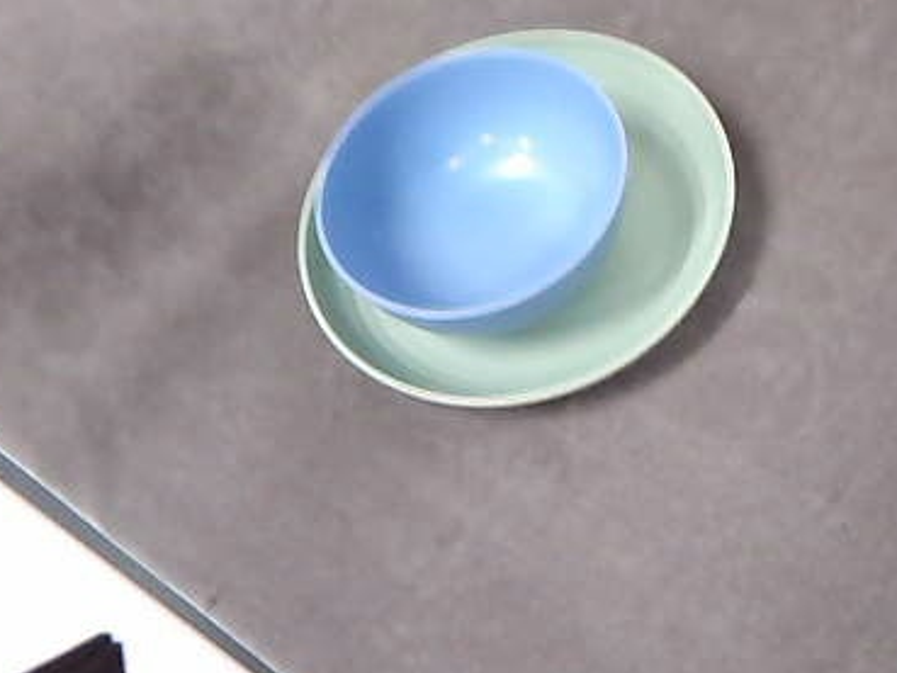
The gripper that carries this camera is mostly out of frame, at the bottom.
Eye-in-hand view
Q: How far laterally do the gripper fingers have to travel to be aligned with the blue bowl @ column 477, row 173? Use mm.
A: left 23 mm
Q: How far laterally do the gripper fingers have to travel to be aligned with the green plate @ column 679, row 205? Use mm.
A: right 67 mm
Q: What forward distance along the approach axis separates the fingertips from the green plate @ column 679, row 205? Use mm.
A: 381 mm
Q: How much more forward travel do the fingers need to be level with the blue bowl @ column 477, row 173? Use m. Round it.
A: 0.41 m
